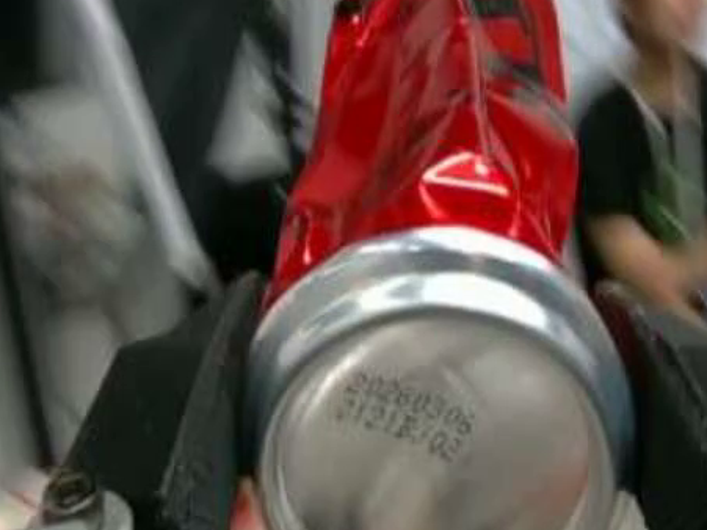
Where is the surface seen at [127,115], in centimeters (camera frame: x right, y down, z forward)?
(-32.3, -15.8, 109.6)

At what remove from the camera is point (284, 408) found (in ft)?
0.368

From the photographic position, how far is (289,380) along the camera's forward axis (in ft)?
0.364

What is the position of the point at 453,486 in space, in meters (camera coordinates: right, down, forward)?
(0.015, 0.026, 0.116)

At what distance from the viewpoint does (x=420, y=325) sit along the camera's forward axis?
0.344 ft

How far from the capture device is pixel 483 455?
0.113 meters

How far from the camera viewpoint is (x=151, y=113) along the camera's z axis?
1167mm

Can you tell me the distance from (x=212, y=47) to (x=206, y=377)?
1.171 m

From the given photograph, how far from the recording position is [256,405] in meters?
0.113

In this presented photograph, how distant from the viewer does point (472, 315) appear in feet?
0.340

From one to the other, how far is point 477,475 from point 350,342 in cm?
2.6

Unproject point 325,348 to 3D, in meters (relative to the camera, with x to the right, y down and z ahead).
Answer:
(-0.004, 0.009, 0.109)

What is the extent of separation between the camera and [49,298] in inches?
65.52

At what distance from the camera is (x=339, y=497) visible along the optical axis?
11.8cm
